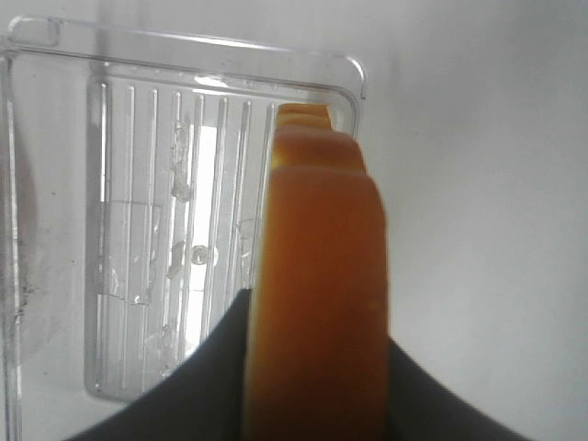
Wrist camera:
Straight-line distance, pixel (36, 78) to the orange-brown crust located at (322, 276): 20.6 cm.
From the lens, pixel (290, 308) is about 6.4 cm away.
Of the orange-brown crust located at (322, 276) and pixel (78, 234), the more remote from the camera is pixel (78, 234).
